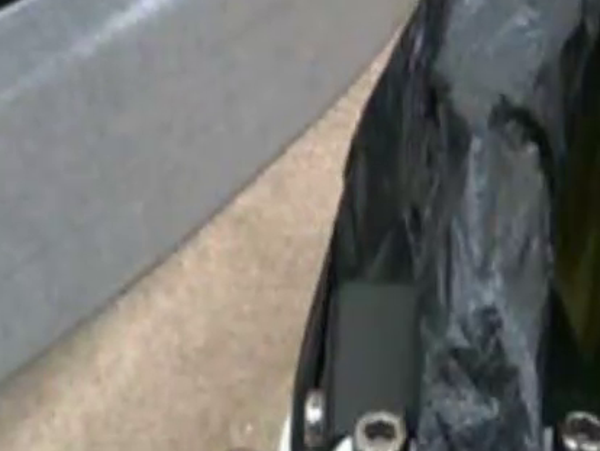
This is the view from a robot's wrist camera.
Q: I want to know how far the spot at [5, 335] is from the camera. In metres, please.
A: 0.484 meters.
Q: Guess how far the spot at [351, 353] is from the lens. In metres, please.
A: 0.104 meters.
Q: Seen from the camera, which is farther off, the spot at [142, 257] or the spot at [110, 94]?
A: The spot at [142, 257].
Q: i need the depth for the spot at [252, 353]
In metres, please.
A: 0.522 meters.
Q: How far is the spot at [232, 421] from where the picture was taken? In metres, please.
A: 0.494 meters.
